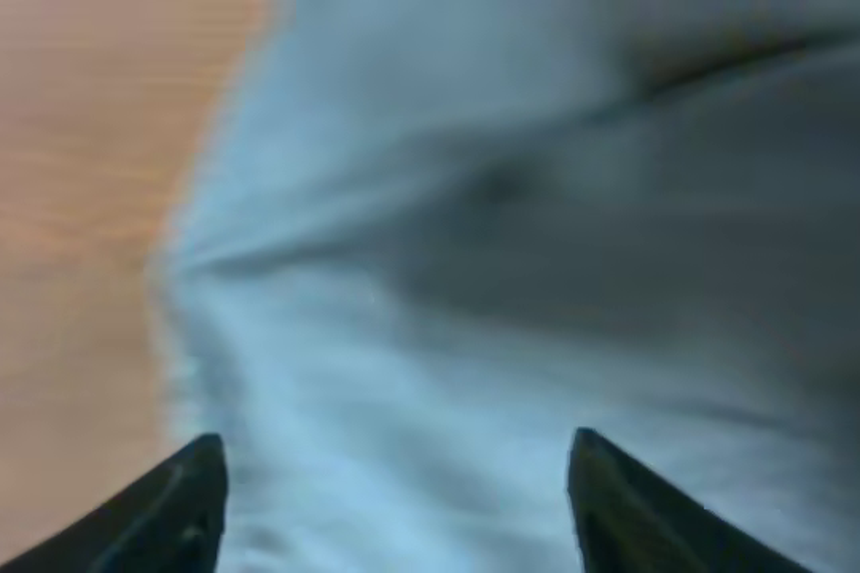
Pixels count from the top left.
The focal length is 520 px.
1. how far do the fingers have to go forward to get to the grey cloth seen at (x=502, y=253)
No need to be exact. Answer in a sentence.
Along where the gripper points, the separation between its tips and the grey cloth seen at (x=502, y=253) is 4 inches.
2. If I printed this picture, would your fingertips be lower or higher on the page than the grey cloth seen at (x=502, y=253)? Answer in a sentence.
In the picture, the fingertips appear lower than the grey cloth seen at (x=502, y=253).
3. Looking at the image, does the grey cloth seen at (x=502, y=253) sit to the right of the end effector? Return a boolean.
true
